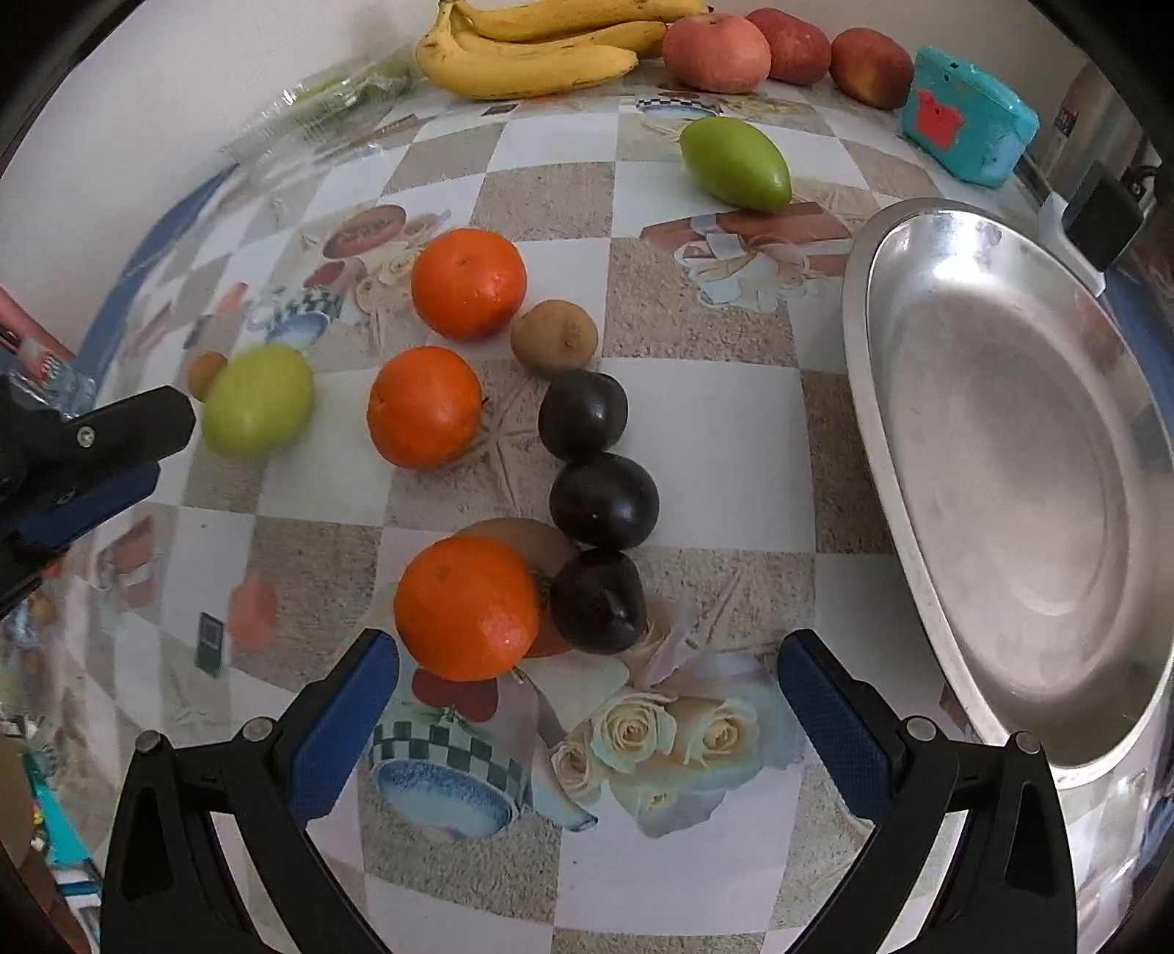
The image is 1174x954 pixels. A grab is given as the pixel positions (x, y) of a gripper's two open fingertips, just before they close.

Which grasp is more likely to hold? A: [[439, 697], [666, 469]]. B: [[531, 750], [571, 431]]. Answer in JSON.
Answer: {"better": "A", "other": "finger_hits_object"}

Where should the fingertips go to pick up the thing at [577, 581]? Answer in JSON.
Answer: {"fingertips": [[400, 553], [696, 564]]}

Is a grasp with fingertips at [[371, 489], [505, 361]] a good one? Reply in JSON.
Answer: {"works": true}

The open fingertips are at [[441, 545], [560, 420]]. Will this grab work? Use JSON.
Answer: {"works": false, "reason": "misses"}

